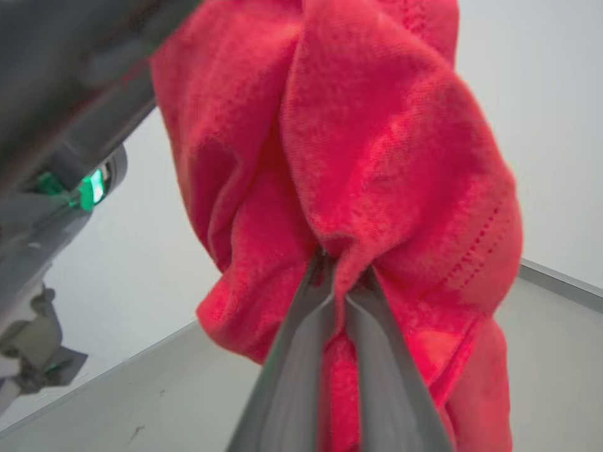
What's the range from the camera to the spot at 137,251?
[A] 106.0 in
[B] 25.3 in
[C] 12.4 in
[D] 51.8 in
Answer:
B
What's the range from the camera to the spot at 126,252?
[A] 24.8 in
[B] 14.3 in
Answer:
A
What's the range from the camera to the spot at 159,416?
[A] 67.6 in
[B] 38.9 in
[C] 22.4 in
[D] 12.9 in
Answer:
C
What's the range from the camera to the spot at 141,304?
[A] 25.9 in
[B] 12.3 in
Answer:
A
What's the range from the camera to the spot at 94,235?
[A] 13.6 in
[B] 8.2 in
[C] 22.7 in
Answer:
C
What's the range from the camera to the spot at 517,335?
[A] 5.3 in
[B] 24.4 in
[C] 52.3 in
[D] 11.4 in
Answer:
B
